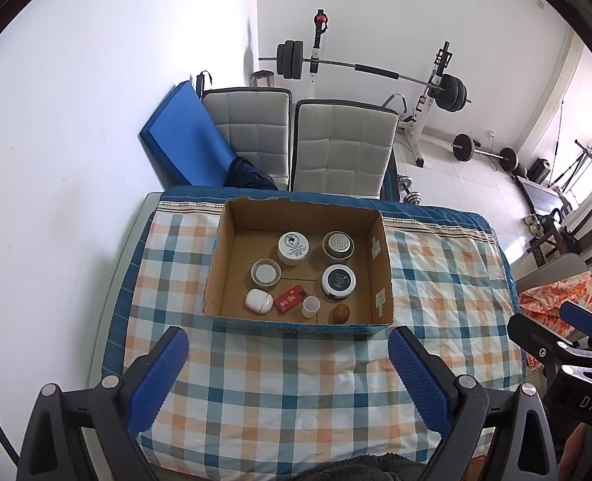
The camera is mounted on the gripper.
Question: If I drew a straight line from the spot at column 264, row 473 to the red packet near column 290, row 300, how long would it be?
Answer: 37.3 cm

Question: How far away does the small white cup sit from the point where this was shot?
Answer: 48.4 cm

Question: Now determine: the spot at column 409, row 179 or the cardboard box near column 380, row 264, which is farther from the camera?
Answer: the spot at column 409, row 179

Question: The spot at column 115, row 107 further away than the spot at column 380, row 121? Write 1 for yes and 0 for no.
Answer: 0

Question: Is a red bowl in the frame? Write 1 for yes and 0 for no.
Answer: 0

